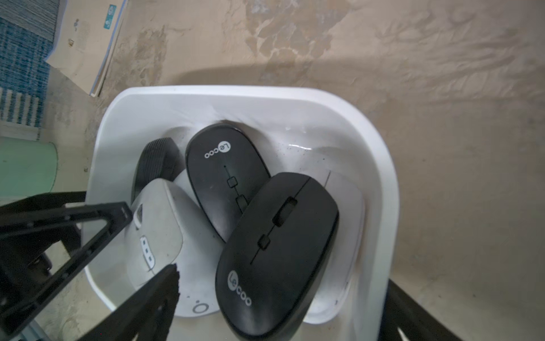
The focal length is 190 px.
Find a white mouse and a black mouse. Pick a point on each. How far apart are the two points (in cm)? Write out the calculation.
White mouse: pixel (171, 233), depth ≈ 13.4 cm
Black mouse: pixel (228, 173), depth ≈ 14.7 cm
Gap in the image plane ≈ 5.4 cm
Depth gap = 14.7 − 13.4 = 1.3 cm
Total distance = √(gap in the image plane² + depth gap²) = √(5.4² + 1.3²) = 5.6 cm
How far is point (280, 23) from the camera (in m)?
0.185
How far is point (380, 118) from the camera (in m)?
0.140
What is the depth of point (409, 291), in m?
0.124
